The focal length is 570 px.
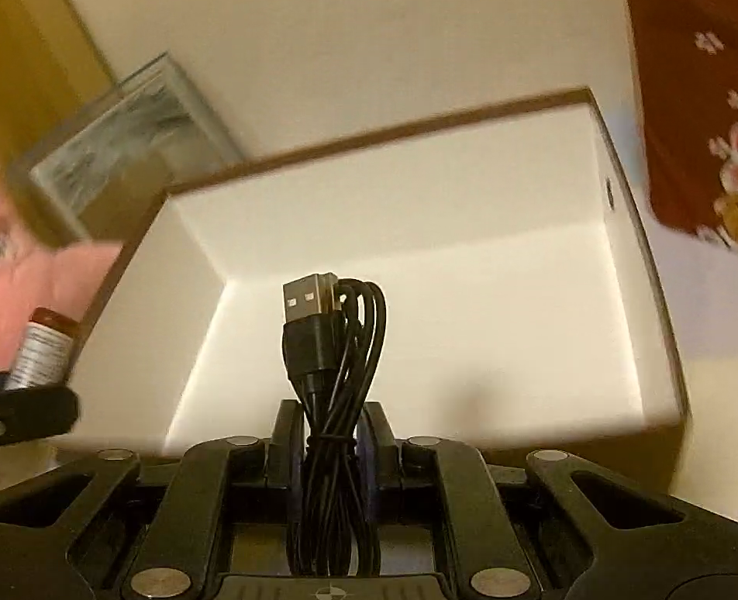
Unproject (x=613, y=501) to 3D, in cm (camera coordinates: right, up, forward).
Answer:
(3.7, -3.0, 7.8)

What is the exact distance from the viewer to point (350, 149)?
1.321 ft

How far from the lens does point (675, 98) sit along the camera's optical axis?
31.2cm

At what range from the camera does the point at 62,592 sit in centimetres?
5.1

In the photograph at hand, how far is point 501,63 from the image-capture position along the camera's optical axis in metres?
0.51

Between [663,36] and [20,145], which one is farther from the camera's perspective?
[20,145]

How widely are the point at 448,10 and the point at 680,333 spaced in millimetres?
347

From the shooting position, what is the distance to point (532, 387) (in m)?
0.35

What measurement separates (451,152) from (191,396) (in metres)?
0.27

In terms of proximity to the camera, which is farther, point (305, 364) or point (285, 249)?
point (285, 249)

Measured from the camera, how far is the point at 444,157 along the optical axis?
0.40 m

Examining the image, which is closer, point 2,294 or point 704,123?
point 704,123

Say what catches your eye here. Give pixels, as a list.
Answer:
- bundled black USB cable (335, 361)

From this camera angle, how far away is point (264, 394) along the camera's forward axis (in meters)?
0.42

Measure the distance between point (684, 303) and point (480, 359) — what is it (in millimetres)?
144

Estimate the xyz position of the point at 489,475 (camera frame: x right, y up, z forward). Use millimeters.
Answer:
(19, -27, 86)

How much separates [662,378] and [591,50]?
1.211 feet

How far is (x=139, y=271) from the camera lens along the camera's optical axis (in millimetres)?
417
